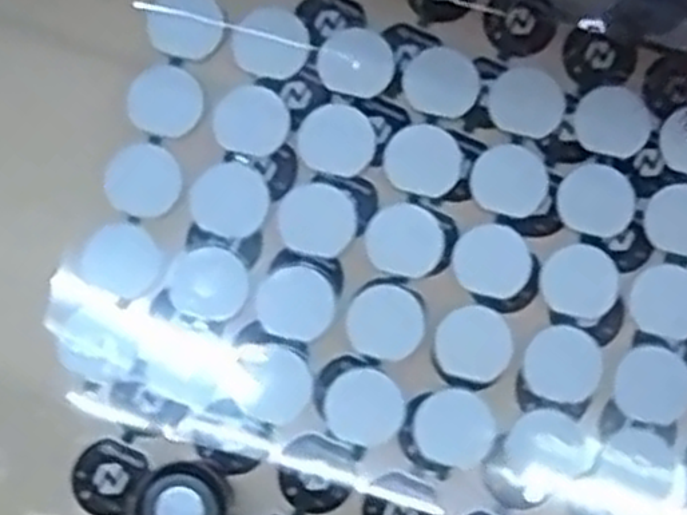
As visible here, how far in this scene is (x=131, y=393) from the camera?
0.319 m

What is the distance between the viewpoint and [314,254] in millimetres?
327

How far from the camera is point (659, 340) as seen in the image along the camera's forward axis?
31.8cm

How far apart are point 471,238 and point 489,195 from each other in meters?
0.016

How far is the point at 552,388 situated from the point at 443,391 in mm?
35

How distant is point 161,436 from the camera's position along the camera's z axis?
0.318m

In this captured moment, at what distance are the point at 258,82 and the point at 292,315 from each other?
3.10 inches

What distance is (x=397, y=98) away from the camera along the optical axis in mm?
334

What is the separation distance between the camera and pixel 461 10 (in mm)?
340

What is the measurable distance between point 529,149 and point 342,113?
0.208ft

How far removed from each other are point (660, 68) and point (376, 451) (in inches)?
6.25

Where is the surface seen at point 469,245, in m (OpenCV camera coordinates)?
(0.041, -0.004, 0.325)

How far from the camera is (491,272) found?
1.061ft

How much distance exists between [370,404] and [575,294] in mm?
75

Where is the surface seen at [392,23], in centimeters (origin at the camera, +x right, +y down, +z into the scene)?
(1.7, -7.9, 33.9)

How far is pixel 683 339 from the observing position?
318 mm

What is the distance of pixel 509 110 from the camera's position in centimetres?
33.3

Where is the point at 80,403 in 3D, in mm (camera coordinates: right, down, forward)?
(-83, 46, 318)
